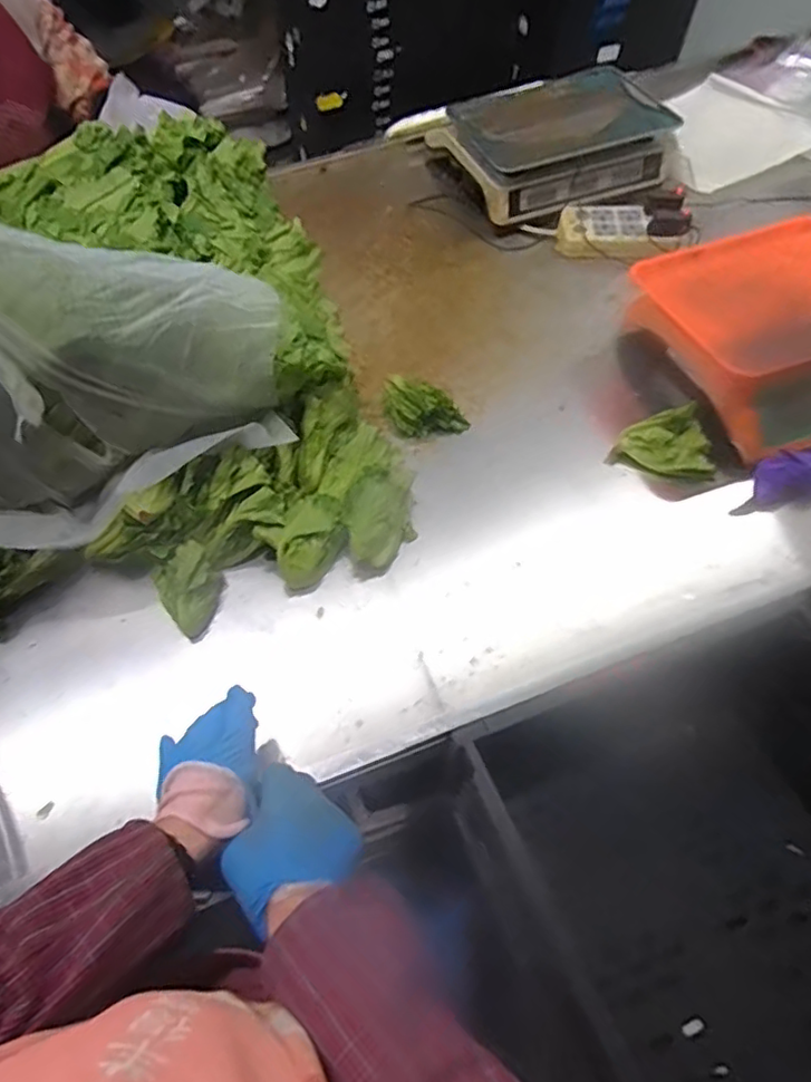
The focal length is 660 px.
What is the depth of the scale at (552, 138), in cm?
118.4
